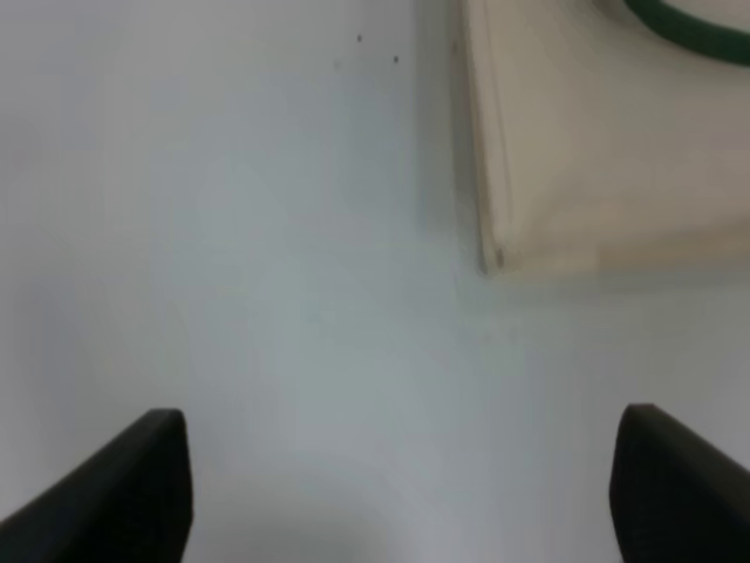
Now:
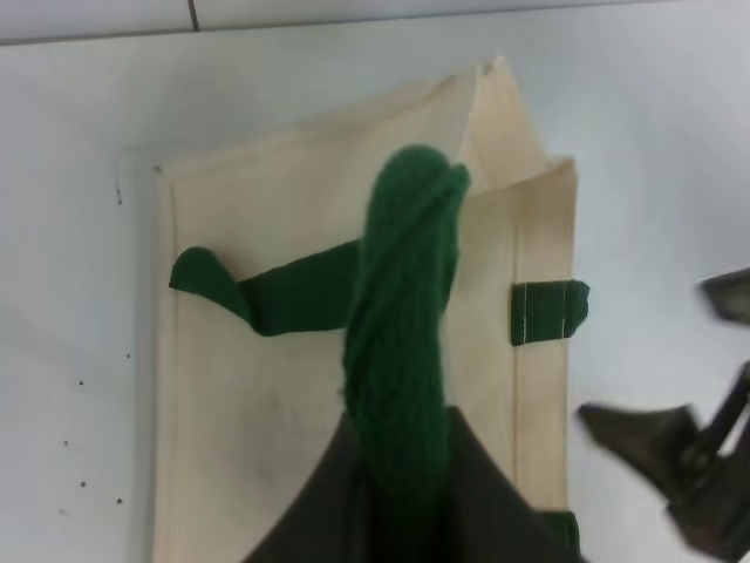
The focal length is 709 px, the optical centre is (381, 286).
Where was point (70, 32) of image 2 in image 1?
out of view
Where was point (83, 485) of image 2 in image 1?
[361, 36]
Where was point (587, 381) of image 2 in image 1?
out of view
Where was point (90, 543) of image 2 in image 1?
[368, 94]
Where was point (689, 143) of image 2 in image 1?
out of view
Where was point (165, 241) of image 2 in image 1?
out of view
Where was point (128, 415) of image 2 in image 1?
out of view
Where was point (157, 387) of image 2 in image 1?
out of view
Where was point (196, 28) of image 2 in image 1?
out of view
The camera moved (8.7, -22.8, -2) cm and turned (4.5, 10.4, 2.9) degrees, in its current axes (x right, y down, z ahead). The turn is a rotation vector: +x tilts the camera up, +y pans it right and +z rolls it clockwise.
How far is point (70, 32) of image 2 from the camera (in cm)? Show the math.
Same point in image 1: out of view, so can't triangulate
Estimated depth: about 47.4 cm
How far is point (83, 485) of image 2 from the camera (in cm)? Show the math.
Same point in image 1: (361, 36)
Lens distortion: small
Without the rotation = (361, 36) rotated by (-4.5, -10.4, -2.9) degrees = (221, 97)
Parallax in y = 97 - 485 = -388 px
Pixels from centre = 97 - 286 = -189 px
Depth = (focal length * move down - pixels from centre * move ahead) / parallax = (709 * (-22.8) - (-189) * (-2)) / (-388) = (-16165.2 - 378) / (-388) = -16543.2 / (-388) = 42.6 cm
